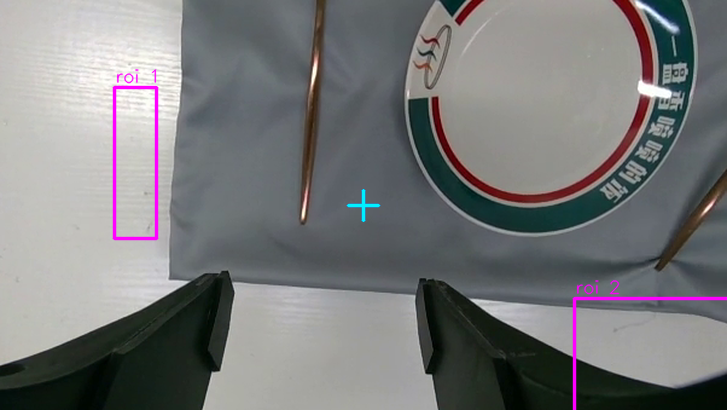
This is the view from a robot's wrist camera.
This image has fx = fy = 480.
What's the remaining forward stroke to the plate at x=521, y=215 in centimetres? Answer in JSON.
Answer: {"result_cm": 15.1}
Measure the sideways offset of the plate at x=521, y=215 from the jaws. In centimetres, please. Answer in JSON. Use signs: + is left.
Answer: {"left_cm": -13.8}
